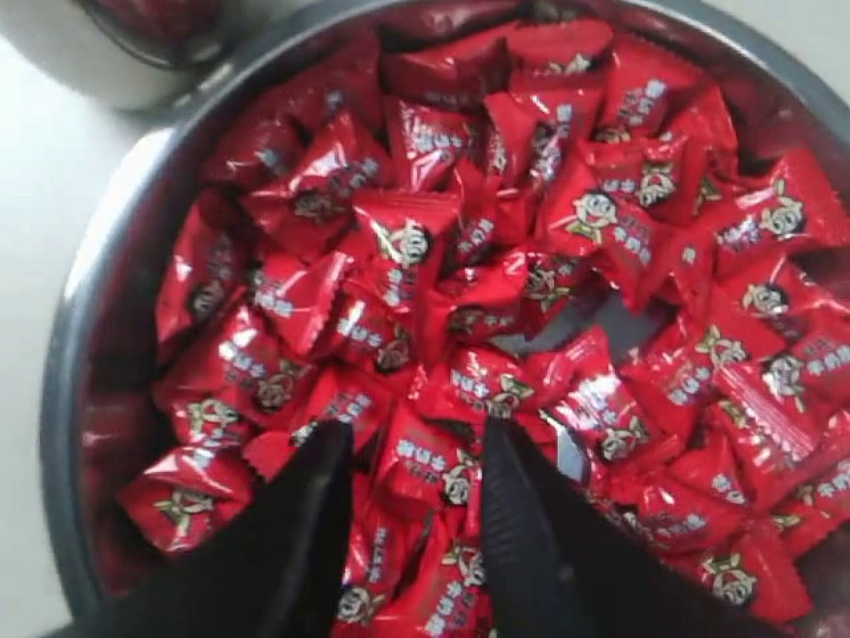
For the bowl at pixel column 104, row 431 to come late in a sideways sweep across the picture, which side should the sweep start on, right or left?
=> Right
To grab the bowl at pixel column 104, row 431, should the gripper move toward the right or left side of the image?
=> Left
